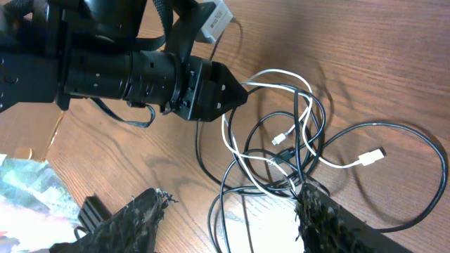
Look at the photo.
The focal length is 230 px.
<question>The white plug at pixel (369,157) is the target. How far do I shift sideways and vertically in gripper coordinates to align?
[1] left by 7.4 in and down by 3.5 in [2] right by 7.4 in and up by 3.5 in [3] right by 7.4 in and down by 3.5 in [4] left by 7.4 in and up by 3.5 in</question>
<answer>3</answer>
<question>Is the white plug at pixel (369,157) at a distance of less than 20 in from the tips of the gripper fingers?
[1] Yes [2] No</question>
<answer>1</answer>
